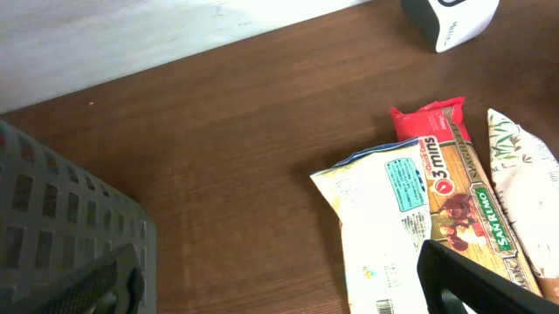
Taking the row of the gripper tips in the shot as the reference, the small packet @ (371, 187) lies above it.
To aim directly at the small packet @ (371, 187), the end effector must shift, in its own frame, down.
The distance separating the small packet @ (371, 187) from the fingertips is 254 mm.
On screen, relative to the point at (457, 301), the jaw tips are higher.
